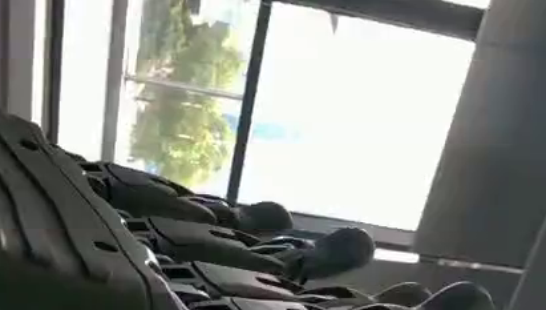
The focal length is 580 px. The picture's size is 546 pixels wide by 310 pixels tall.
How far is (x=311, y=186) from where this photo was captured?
2.51 m

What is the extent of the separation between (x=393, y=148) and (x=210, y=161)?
77.4 centimetres

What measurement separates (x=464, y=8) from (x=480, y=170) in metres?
0.64

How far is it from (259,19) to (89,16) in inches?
25.59

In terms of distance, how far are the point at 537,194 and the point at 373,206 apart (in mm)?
689

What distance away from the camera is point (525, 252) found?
234.1 centimetres

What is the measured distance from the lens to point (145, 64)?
2.34 metres

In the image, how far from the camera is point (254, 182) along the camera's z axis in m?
2.52

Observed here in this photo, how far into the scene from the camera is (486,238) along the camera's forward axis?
233.8cm

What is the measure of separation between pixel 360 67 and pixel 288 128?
39.4cm

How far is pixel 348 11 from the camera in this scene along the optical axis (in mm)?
2162

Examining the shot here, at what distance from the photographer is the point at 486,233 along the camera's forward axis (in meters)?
2.33

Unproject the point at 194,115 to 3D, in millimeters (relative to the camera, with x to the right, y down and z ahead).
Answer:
(-312, -167, 2408)

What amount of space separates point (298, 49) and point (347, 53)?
0.641 feet

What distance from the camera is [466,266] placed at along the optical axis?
240.8 cm

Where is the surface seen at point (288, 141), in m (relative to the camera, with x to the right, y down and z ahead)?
(0.073, -0.058, 2.427)

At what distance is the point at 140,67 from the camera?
2346mm

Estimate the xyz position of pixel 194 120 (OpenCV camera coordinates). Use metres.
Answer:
(-0.313, -0.145, 2.419)
